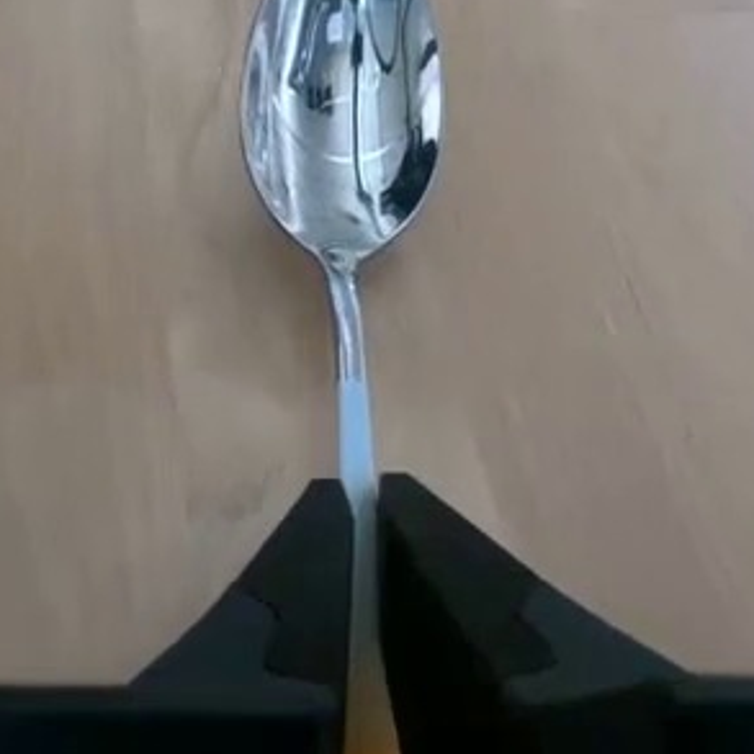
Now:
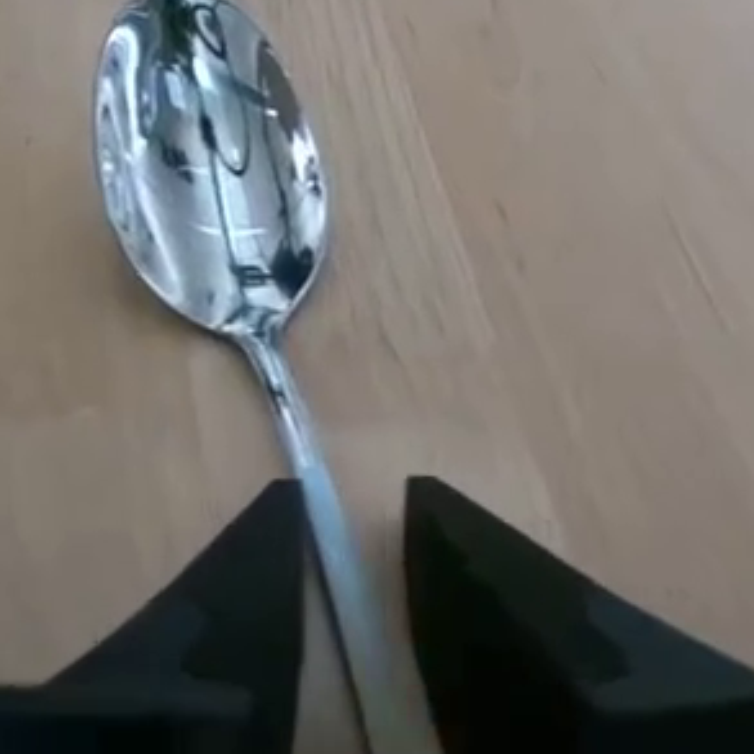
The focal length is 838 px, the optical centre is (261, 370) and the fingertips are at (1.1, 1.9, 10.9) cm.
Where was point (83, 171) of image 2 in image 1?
[77, 147]
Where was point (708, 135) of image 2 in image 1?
[650, 152]
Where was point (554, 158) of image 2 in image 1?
[508, 165]
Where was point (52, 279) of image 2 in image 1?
[48, 252]
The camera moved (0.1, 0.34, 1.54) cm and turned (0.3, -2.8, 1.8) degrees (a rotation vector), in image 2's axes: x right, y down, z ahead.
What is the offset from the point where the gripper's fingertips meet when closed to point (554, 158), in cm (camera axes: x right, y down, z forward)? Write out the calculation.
Match in image 1: (508, 165)
Lens distortion: small
With the camera's turn undone = (508, 165) rotated by (-0.3, 2.8, -1.8) degrees = (546, 158)
Disparity in x = 546 - 554 = -8 px, too small to triangulate
Depth: about 13.4 cm
Right of the camera = (x - centre x) * depth / focal length = (554 - 261) * 13.4 / 838 = 4.7 cm
Down from the camera = (y - centre y) * depth / focal length = (158 - 370) * 13.4 / 838 = -3.4 cm
From the fingertips = (right, down, depth) - fingertips = (4.7, -3.4, 13.4) - (1.1, 1.9, 10.9) = (3.6, -5.3, 2.5) cm
Would the fingertips close on that exact spot? no
